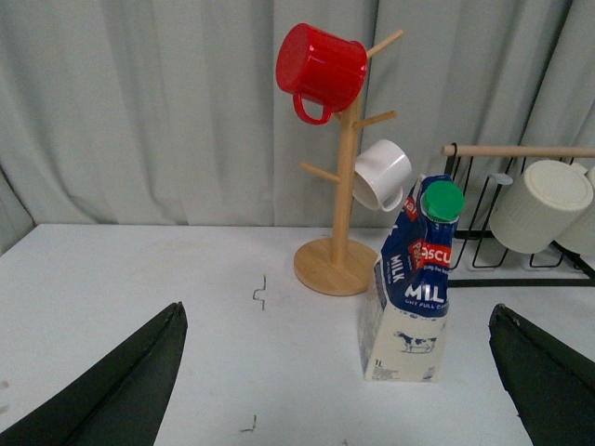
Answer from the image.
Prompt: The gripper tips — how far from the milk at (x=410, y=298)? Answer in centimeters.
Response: About 21 cm straight-line.

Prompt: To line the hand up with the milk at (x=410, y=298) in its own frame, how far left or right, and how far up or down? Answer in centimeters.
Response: It's 8 cm to the right and 13 cm down.

